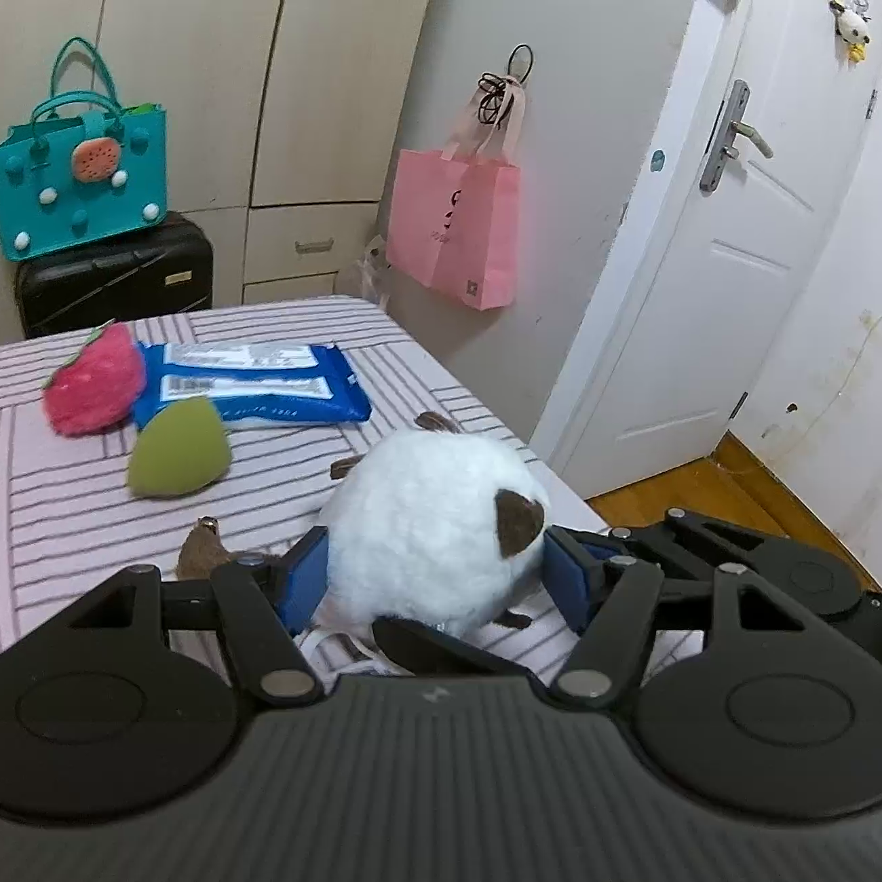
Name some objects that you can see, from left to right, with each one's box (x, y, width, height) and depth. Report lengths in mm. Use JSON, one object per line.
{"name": "black suitcase", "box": [14, 212, 199, 126], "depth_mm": 724}
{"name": "pink plush strawberry", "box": [43, 323, 102, 113], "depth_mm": 209}
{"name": "green plush toy", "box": [127, 397, 105, 101], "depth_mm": 201}
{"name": "blue wet wipes package", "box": [133, 341, 238, 88], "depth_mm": 260}
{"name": "pink tote bag", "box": [387, 77, 138, 232], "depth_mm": 887}

